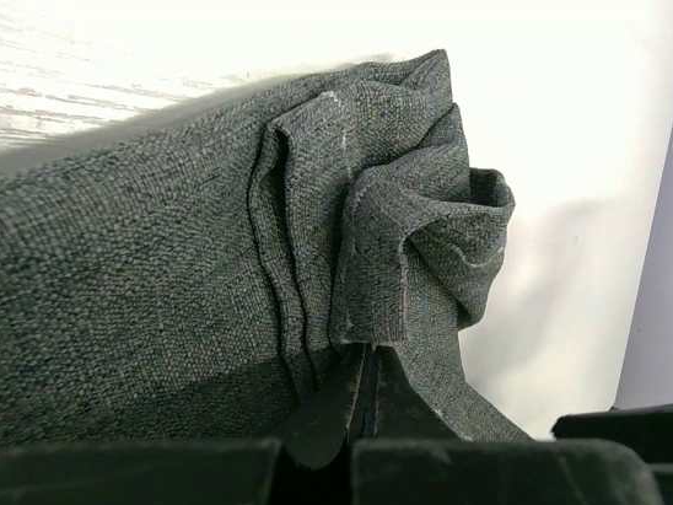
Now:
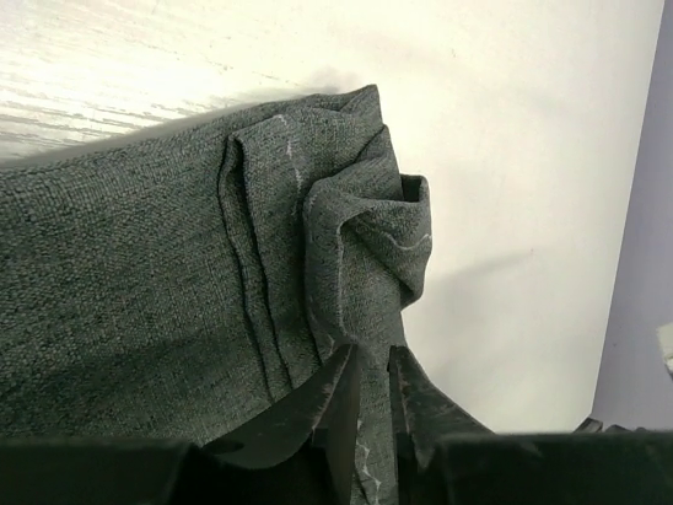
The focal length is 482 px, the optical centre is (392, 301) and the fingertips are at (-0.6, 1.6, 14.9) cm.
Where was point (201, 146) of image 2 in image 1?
[229, 141]
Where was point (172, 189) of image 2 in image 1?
[189, 209]
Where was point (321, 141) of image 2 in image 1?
[378, 127]
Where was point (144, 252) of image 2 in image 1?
[149, 302]
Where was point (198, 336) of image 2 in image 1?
[223, 397]
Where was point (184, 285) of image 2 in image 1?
[205, 335]
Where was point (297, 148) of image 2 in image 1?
[352, 138]
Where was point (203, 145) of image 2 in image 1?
[231, 140]
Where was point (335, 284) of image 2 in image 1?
[397, 308]
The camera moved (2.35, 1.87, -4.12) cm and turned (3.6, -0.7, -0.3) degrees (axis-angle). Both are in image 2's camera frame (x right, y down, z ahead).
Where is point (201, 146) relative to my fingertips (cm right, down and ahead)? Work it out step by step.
Same point in image 1: (229, 141)
Lens distortion: small
Without the rotation = (229, 141) rotated by (-3.6, 0.7, 0.3) degrees = (239, 174)
Disparity in x = 239 - 201 = 38 px
Pixels from centre = 239 - 392 = -153 px
Depth = (focal length * move right - pixels from centre * move ahead) / disparity = (482 * 2.35 - (-153) * (-4.12)) / 38 = (1132.7 - 630.36) / 38 = 502.34 / 38 = 13.2 cm
Right of the camera = (x - centre x) * depth / focal length = (201 - 392) * 13.2 / 482 = -5.2 cm
Down from the camera = (y - centre y) * depth / focal length = (146 - 301) * 13.2 / 482 = -4.2 cm
Offset = (right, down, depth) - fingertips = (-5.2, -4.2, 13.2) - (-0.6, 1.6, 14.9) = (-4.6, -5.8, -1.7) cm
Between the fingers? no
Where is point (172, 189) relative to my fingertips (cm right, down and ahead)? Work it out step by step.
Same point in image 1: (189, 209)
Lens distortion: small
Without the rotation = (189, 209) rotated by (-3.6, 0.7, 0.3) degrees = (198, 239)
Disparity in y = 239 - 189 = 50 px
Pixels from centre = 239 - 301 = -62 px
Depth = (focal length * move down - pixels from centre * move ahead) / disparity = (482 * 1.87 - (-62) * (-4.12)) / 50 = (901.34 - 255.44) / 50 = 645.9 / 50 = 12.9 cm
Right of the camera = (x - centre x) * depth / focal length = (172 - 392) * 12.9 / 482 = -5.9 cm
Down from the camera = (y - centre y) * depth / focal length = (189 - 301) * 12.9 / 482 = -3.0 cm
Offset = (right, down, depth) - fingertips = (-5.9, -3.0, 12.9) - (-0.6, 1.6, 14.9) = (-5.3, -4.6, -2.0) cm
Between the fingers? no
